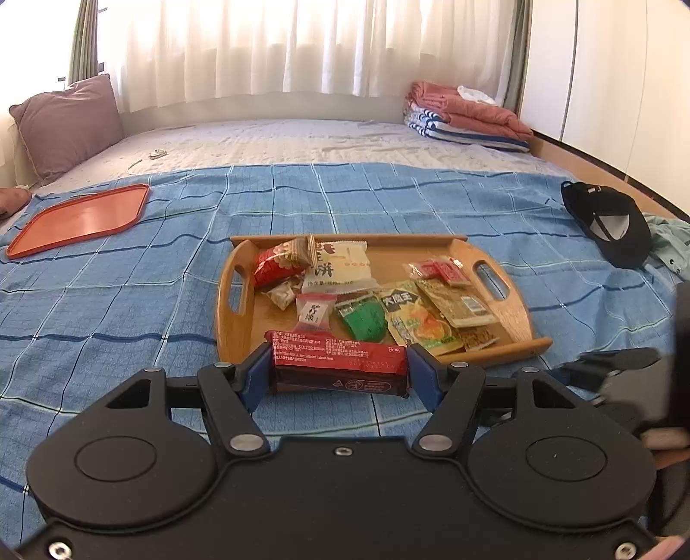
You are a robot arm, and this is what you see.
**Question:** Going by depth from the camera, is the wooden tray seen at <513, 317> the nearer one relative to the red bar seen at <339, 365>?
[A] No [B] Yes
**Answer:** A

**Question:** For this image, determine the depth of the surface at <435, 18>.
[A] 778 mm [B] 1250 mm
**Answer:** B

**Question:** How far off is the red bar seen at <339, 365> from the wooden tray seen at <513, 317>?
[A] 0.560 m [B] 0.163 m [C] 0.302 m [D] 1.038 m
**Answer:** C

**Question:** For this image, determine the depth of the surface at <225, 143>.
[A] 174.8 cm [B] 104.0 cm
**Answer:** B

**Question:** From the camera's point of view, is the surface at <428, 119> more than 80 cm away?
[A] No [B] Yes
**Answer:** B

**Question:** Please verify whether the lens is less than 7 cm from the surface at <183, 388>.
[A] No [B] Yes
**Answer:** A

